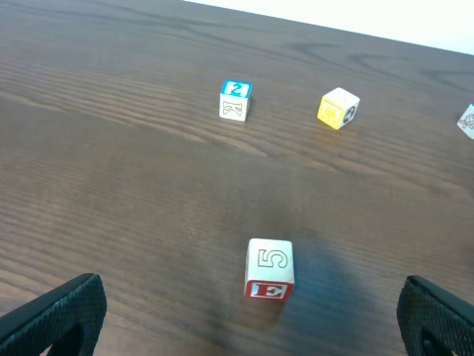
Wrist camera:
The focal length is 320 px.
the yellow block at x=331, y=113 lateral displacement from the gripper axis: Right 90 mm
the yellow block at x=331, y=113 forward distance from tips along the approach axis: 275 mm
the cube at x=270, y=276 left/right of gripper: Right
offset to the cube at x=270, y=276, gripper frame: Right 14 mm; down 71 mm; forward 83 mm
